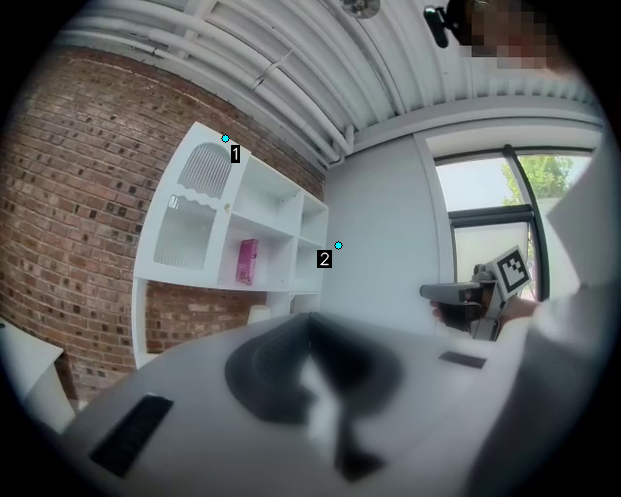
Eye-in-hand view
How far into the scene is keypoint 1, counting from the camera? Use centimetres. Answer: It's about 51.7 centimetres away.
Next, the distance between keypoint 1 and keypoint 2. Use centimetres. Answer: Roughly 117.0 centimetres.
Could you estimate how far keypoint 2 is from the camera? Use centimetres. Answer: Looks like 137.0 centimetres.
